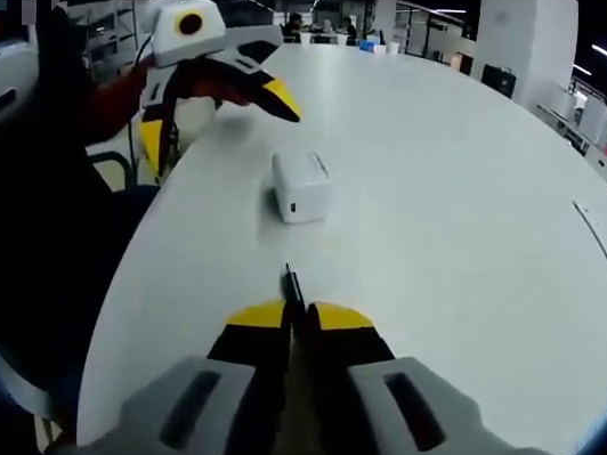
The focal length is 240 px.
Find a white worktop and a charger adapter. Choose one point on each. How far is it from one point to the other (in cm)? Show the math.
White worktop: pixel (469, 218), depth: about 17.8 cm
Charger adapter: pixel (300, 185), depth: about 15.3 cm
Offset in the image plane: about 15.5 cm
Depth offset = 17.8 - 15.3 = 2.5 cm
Total distance = sqrt(offset in the image plane^2 + depth offset^2) = sqrt(15.5^2 + 2.5^2) = 15.7 cm
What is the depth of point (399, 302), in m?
0.125
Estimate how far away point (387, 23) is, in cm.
496.9
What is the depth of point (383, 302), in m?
0.126
